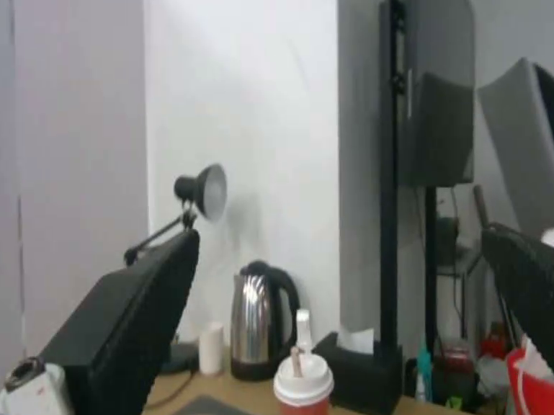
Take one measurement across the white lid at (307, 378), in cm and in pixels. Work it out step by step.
True size ≈ 8.6 cm
Opposite edges: (273, 388), (331, 372)
Apparent size = sqrt((331 - 273)^2 + (388 - 372)^2) = 60 px
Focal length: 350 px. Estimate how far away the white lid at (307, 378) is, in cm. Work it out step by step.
Depth = focal length * true size / apparent size = 350 * 8.6 / 60 = 50.2 cm
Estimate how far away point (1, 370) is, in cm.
112.5
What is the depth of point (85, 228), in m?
1.265
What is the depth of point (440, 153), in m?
1.038
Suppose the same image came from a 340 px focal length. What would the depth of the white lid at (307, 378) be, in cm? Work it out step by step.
Depth = focal length * true size / apparent size = 340 * 8.6 / 60 = 48.7 cm
